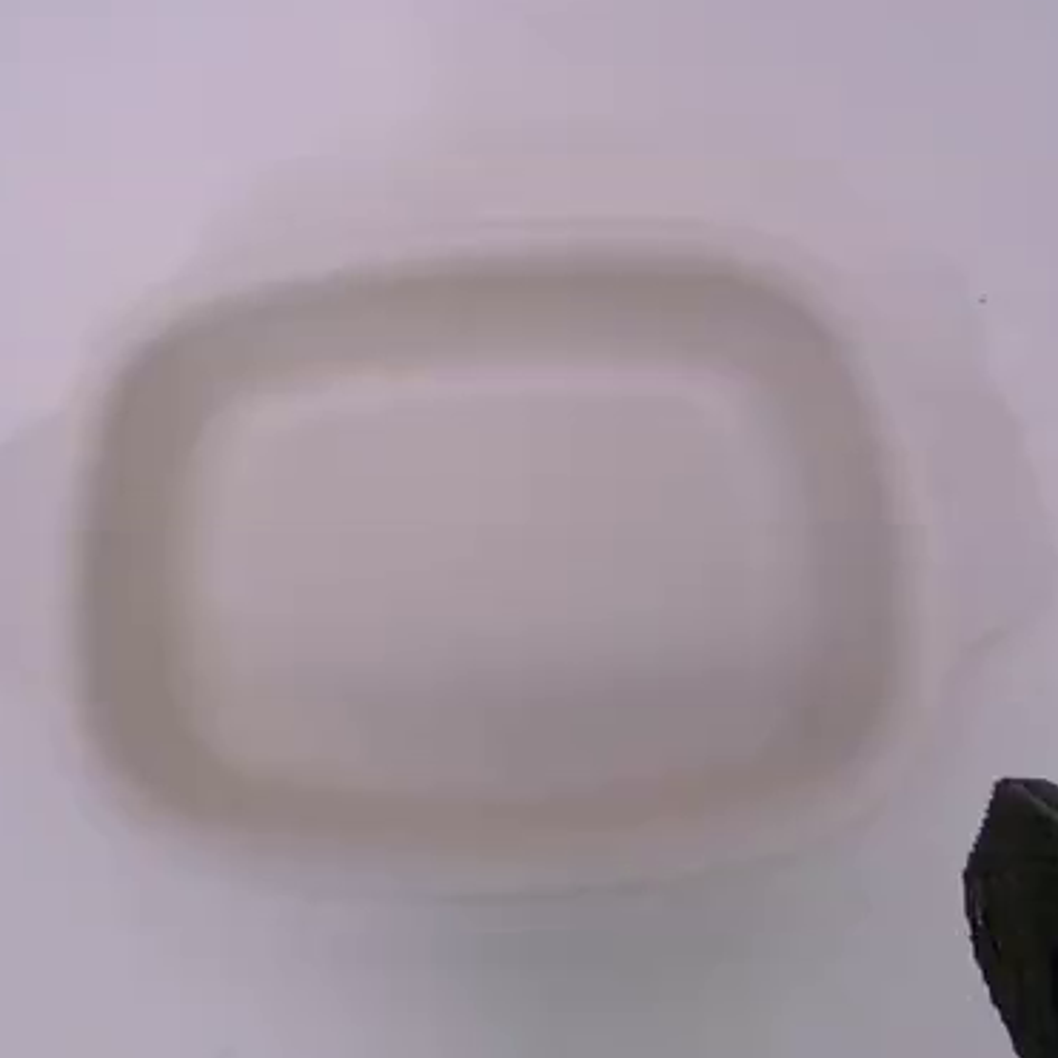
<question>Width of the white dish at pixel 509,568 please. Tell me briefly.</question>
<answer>Maybe 18.4 centimeters.</answer>
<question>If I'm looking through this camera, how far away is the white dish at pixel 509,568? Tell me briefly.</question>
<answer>Roughly 27.7 centimeters.</answer>
